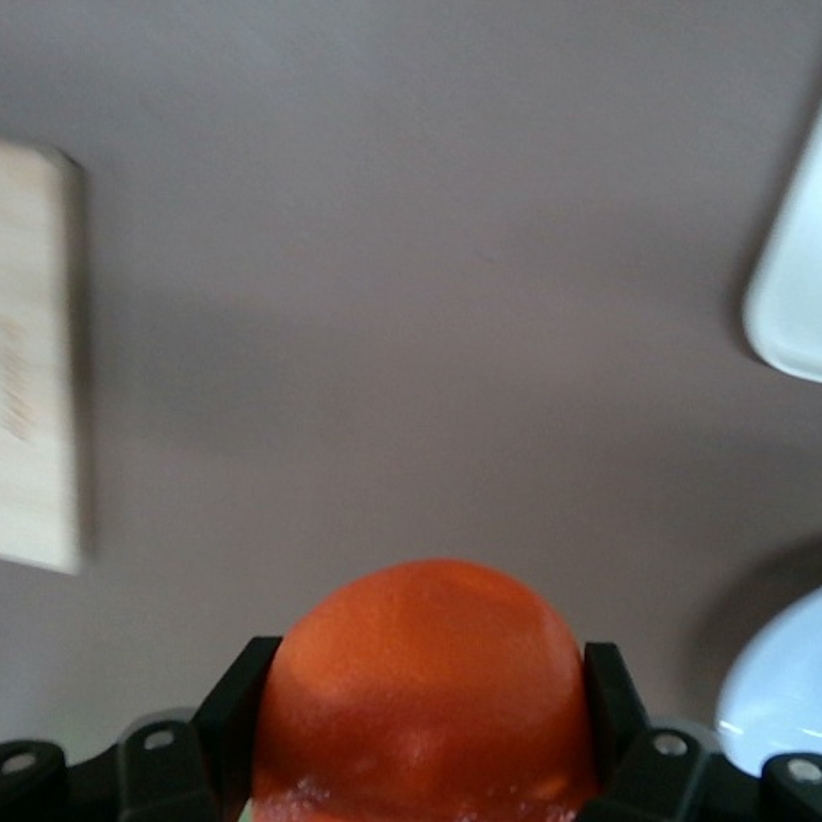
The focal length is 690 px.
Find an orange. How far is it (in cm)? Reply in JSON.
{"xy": [426, 725], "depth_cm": 12.6}
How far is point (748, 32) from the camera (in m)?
0.29
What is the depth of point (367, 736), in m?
0.13
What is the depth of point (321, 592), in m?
0.42
